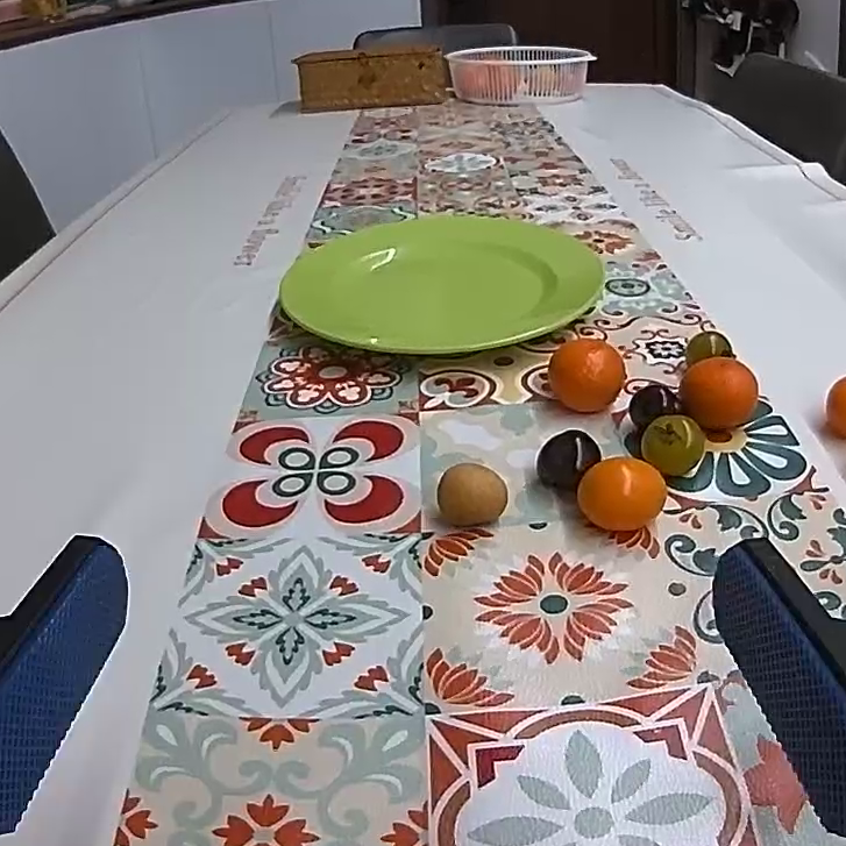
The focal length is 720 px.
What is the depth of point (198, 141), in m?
1.088
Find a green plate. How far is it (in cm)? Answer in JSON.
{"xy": [438, 286], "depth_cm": 50.3}
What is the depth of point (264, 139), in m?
1.036
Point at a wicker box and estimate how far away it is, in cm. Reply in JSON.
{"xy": [379, 76], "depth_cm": 117.0}
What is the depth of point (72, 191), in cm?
157.3
